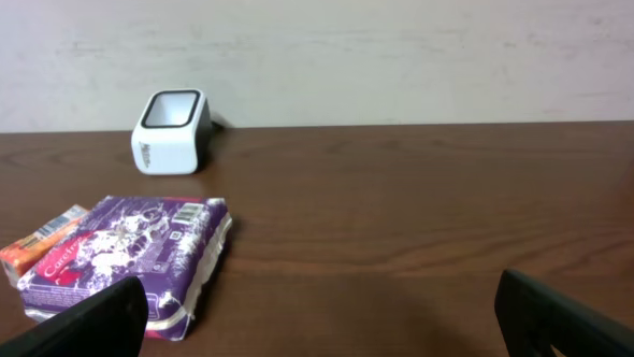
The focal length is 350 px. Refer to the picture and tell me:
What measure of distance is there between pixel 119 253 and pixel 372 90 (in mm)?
438

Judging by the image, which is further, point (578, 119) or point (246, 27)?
point (578, 119)

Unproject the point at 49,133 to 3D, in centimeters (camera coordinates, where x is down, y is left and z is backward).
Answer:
(-8.1, 48.8, -62.8)

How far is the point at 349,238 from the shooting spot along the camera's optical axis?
358 mm

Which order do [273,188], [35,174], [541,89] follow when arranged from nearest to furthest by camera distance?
1. [273,188]
2. [35,174]
3. [541,89]

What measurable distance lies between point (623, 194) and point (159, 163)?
0.57 metres

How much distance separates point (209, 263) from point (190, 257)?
0.03 meters

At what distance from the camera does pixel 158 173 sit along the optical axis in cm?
47.7

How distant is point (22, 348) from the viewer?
0.06 meters

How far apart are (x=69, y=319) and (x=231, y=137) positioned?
53.2cm

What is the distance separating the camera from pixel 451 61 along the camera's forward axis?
0.54m

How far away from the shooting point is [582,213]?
0.38 meters

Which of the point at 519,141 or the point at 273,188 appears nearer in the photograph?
the point at 273,188

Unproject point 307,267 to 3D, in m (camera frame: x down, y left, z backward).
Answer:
(0.083, 0.009, -0.327)

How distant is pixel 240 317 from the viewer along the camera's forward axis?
0.925ft

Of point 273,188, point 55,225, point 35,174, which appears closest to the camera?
point 55,225

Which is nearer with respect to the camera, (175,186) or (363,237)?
(363,237)

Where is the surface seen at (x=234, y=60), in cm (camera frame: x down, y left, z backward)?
(-18.6, 13.0, -55.1)

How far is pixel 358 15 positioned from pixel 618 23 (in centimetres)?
37.5

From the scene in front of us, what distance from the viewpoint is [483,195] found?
0.41 metres

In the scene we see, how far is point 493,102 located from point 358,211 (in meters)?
0.34

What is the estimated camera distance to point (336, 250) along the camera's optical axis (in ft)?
1.13

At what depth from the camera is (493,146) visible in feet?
1.69
